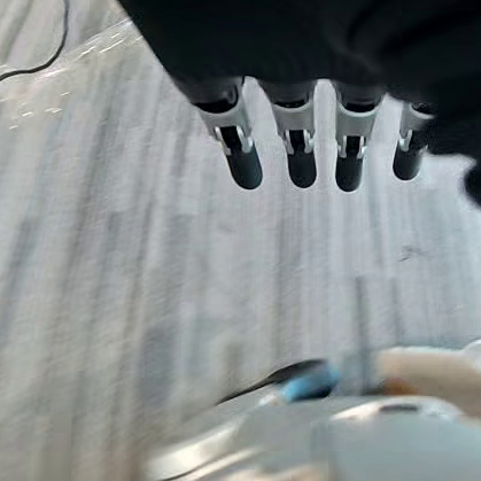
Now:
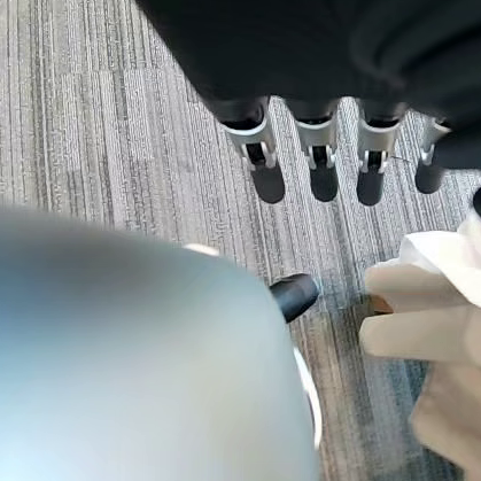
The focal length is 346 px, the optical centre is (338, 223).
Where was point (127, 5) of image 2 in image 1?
hidden
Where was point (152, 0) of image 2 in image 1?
on the gripper
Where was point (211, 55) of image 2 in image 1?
on the gripper
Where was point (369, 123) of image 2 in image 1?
on the gripper
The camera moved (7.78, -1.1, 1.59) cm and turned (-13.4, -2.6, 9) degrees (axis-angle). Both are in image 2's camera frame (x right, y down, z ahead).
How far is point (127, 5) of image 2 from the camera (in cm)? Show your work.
In image 1: hidden, so can't triangulate
Depth ~ 58.8 cm
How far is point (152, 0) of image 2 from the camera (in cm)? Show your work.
In image 1: it moves with the camera, so can't triangulate
Depth ~ 6.7 cm
